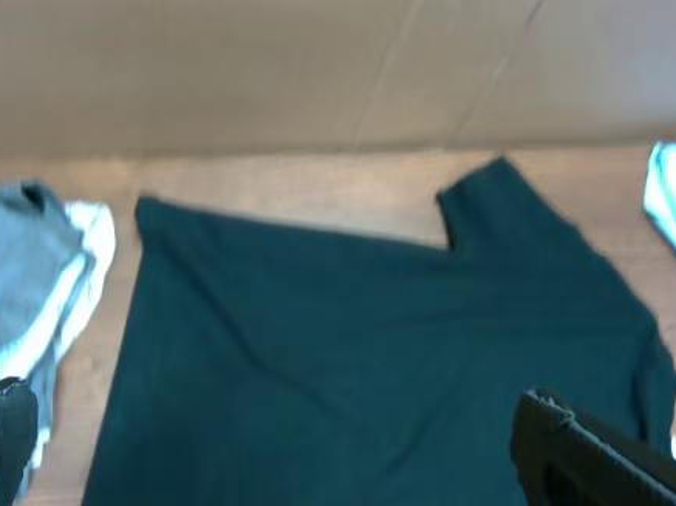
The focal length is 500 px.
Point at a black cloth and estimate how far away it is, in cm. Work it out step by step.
Location: (334, 353)
Endpoints: (124, 336), (656, 330)
Span in the image = √((656 − 124)² + (336 − 330)²) = 532 px
Real span ≈ 62.2 cm
Depth = focal length × real span ÷ span in the image = 500 × 62.2 ÷ 532 = 58.5 cm
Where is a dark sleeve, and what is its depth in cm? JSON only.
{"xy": [500, 218], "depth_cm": 64.9}
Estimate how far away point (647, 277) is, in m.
0.632
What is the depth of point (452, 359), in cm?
56.3
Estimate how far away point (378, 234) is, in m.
0.624
